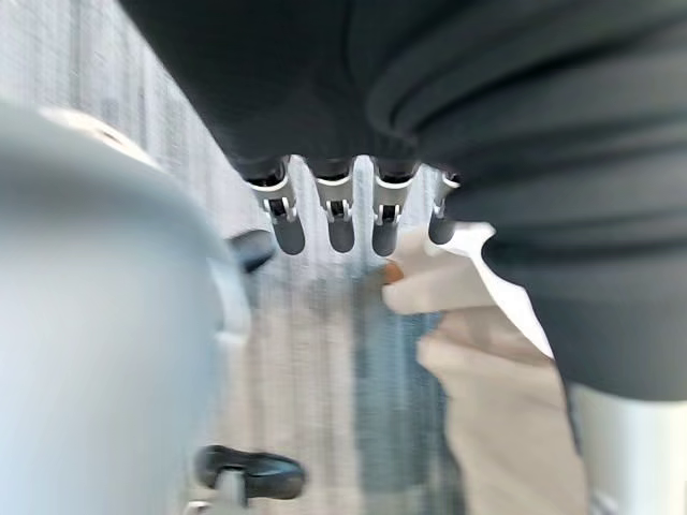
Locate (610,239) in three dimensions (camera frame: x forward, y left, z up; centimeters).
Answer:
(5.6, -4.5, 0.5)

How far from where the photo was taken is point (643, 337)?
0.198 feet

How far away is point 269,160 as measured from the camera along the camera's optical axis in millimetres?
104

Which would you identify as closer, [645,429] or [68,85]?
[645,429]

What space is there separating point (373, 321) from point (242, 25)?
2.194 feet

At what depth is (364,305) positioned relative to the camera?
2.288 feet

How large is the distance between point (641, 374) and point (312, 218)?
2.074 feet

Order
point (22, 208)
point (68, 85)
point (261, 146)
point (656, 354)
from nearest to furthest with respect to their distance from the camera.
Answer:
point (656, 354) < point (261, 146) < point (22, 208) < point (68, 85)

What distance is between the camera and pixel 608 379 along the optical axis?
2.68 inches

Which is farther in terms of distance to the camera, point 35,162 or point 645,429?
point 35,162

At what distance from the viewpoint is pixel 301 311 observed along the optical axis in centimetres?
65.2

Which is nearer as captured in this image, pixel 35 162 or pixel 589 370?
pixel 589 370

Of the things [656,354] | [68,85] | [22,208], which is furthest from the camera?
[68,85]

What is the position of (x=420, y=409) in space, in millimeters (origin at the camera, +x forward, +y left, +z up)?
(735, -153, -321)

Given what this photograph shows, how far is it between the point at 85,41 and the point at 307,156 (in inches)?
28.44

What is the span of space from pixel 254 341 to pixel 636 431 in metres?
0.62

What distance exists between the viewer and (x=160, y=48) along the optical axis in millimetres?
64

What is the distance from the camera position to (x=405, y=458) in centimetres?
71.9

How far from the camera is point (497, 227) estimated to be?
68 millimetres

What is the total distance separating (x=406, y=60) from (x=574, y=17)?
0.02 m

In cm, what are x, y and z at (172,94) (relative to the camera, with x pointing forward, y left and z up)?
(59.1, 32.7, 31.3)

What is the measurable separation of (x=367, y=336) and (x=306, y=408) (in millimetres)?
188

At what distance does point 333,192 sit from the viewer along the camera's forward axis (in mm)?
148
